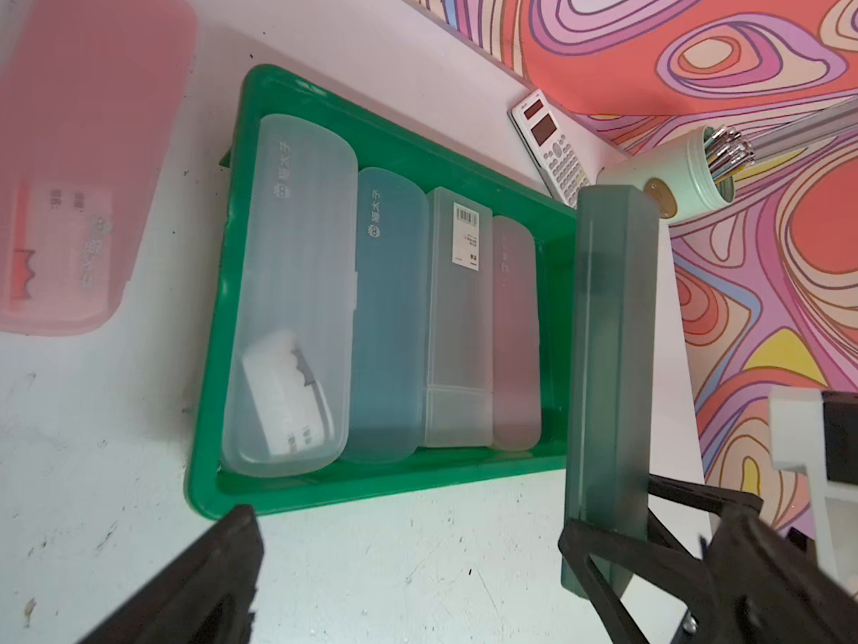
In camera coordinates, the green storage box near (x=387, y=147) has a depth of 36.7cm.
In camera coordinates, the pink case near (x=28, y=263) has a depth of 23.0cm.
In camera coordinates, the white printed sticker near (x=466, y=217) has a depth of 44.1cm.
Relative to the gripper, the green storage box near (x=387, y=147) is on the left.
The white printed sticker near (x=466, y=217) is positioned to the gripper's left.
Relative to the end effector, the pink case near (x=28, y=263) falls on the left.
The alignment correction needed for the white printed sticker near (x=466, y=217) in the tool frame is 1.7cm left and 7.2cm down.
